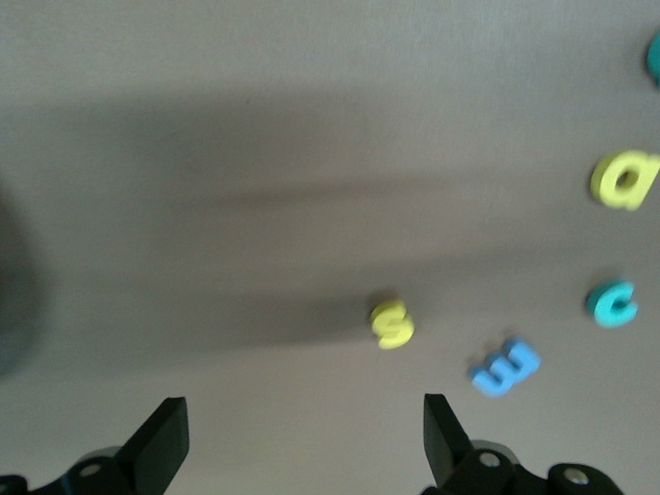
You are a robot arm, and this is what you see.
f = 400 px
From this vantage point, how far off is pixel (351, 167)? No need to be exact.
approximately 0.19m
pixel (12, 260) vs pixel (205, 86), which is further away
pixel (12, 260)
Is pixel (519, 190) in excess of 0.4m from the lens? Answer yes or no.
no
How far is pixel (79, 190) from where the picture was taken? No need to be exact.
approximately 0.19m
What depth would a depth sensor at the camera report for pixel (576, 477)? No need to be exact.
approximately 0.09m
